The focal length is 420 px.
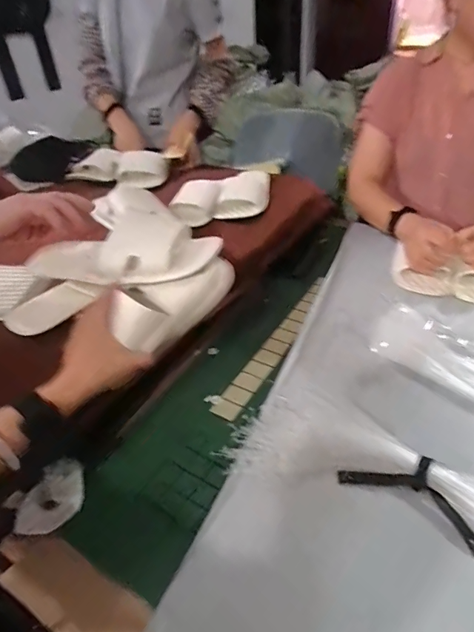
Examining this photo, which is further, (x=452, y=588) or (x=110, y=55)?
(x=110, y=55)

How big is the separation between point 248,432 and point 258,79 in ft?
6.397

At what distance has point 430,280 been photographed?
2.698 ft

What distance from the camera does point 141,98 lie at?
1127 millimetres

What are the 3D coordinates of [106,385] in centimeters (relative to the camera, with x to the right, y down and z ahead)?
(-14.4, 7.7, 46.2)

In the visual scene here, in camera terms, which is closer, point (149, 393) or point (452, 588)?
point (452, 588)

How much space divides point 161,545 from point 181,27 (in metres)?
1.133

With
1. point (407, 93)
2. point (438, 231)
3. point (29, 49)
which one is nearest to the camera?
point (438, 231)

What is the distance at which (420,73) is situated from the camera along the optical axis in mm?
924

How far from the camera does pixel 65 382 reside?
1.428 ft

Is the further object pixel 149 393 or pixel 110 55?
pixel 110 55

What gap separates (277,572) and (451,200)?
2.857 feet

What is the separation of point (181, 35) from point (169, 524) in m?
1.112

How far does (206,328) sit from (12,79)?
173.0 centimetres

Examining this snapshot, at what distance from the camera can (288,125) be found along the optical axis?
1587 millimetres

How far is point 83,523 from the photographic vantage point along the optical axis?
1.624 feet

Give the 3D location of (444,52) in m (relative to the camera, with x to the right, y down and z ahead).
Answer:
(0.447, -0.568, 0.906)

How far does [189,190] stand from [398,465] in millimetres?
641

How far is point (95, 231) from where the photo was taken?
0.666 m

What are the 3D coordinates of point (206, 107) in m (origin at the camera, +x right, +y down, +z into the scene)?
(-0.088, -0.596, 1.201)

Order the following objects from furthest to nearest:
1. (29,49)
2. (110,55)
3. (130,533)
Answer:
1. (29,49)
2. (110,55)
3. (130,533)

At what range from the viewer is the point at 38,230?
57.4 centimetres

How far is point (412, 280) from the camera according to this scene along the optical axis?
82.1 centimetres
